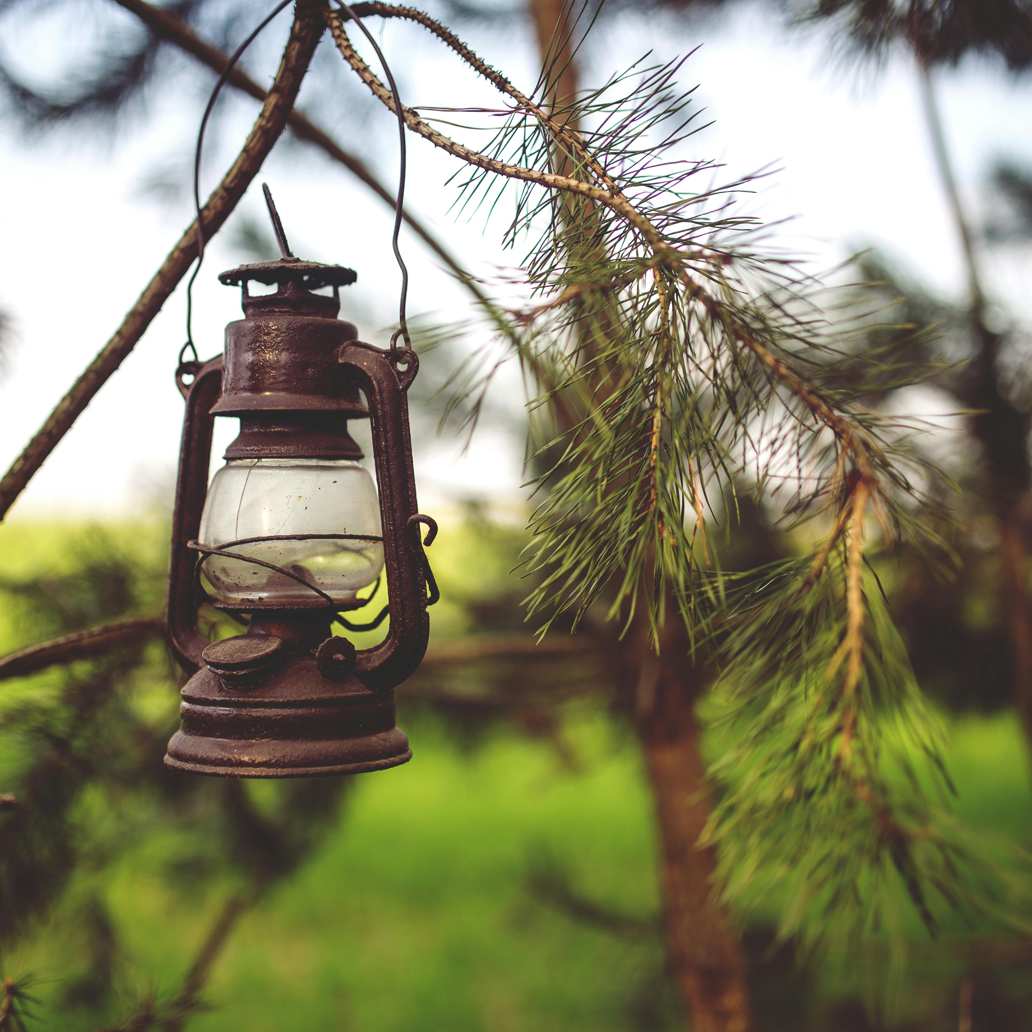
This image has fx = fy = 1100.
Would you mind estimating how wide the lantern glass globe located at (288, 516) is?
approx. 0.086 meters
How far would I have to move to get from the lantern burner cap located at (288, 279) to the kerosene lantern located at (297, 539) in a straight line?
approx. 0.122 meters
Wider than 0.1 meters? I mean the lantern burner cap located at (288, 279). Write 1 for yes and 0 for no.
0
What does the kerosene lantern located at (297, 539) measure across?
approx. 0.119 meters
What's the span of the kerosene lantern located at (297, 539) along its longest direction?
approx. 0.247 meters
